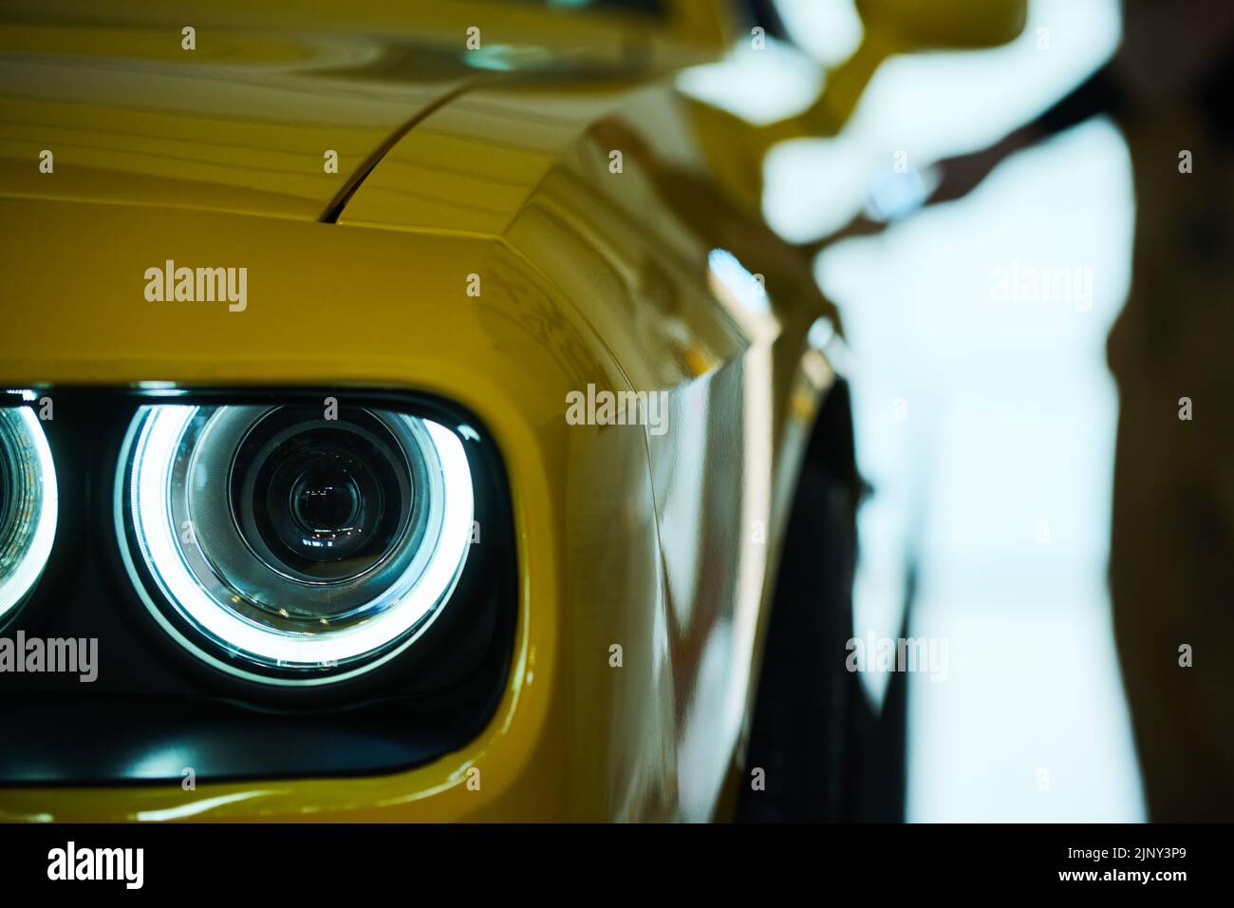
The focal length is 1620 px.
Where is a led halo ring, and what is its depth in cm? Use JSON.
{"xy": [252, 635], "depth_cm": 79.2}
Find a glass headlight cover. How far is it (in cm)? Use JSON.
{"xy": [294, 533], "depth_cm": 80.6}
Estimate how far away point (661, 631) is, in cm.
79.3
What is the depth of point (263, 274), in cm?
74.1
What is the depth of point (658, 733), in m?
0.80
